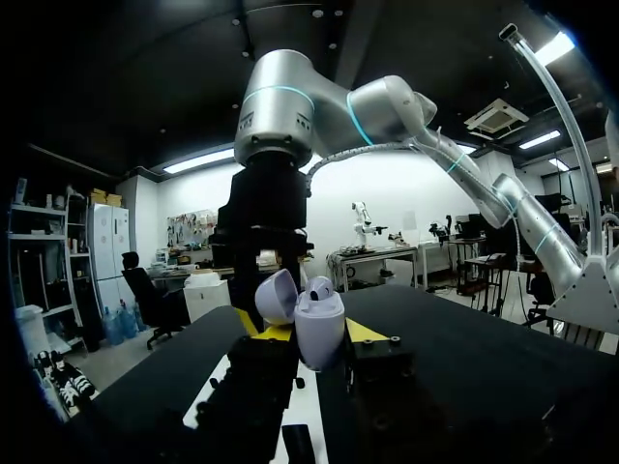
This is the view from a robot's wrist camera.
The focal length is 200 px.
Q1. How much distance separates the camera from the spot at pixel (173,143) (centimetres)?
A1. That's 250.4 centimetres.

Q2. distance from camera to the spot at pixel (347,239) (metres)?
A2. Approximately 3.062 metres.

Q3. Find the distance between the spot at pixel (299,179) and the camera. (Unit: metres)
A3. Somewhere near 0.213 metres.

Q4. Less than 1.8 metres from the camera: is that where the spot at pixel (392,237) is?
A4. Nope

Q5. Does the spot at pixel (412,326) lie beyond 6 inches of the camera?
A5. Yep

